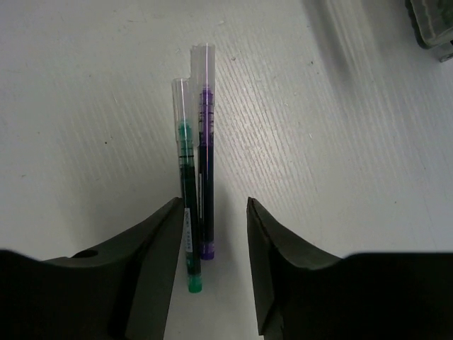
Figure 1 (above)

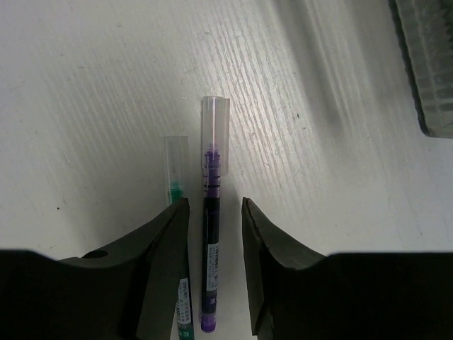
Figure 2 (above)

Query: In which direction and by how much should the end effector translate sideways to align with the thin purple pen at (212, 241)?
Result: 0.2 centimetres left
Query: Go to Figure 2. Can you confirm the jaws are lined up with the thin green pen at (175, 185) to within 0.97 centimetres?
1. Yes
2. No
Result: 2.
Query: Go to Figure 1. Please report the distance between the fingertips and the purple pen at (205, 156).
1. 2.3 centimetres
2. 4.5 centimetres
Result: 2.
